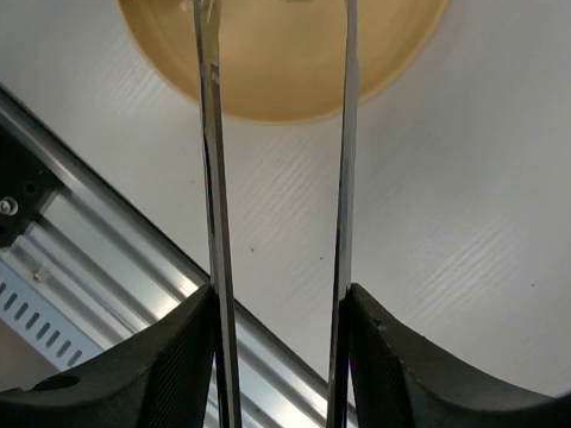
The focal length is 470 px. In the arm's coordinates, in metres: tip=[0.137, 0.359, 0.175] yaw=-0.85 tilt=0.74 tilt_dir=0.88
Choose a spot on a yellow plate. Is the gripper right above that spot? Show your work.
Yellow plate: at (282, 19)
Where the gripper would land: (317, 222)
Offset right in the picture ≈ -0.022 m
Offset up in the picture ≈ 0.125 m
Picture right, in the arm's axes = (cos(yaw), sin(yaw)) = (cos(-0.85), sin(-0.85)) = (0.660, -0.751)
Picture up, in the arm's axes = (-sin(yaw), cos(yaw)) = (0.751, 0.660)
Move = offset right × picture right + offset up × picture up = -0.022 × (0.660, -0.751) + 0.125 × (0.751, 0.660) = (0.079, 0.099) m
Target = tip + move = (0.137, 0.359) + (0.079, 0.099) = (0.216, 0.458) m
Distance to move = √(0.079² + 0.099²) = 0.127 m
Lined up (within 0.02 m)? 0.127 ≥ 0.02, so no
